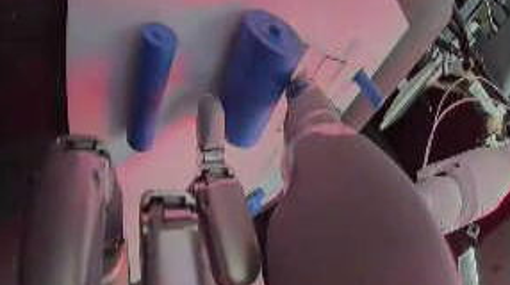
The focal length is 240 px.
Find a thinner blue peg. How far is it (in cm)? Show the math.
Pixel: (150, 84)
Edge pixels: (143, 151), (159, 24)
Apparent size = sqrt((159 - 143)^2 + (151 - 24)^2) = 128 px
Physical size ≈ 4.9 cm
Depth = focal length * physical size / apparent size = 240 * 4.9 / 128 = 9.2 cm
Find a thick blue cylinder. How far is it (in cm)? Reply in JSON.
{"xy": [259, 77], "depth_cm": 11.5}
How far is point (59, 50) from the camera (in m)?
0.064
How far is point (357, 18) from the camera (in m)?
0.189
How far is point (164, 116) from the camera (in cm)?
12.6
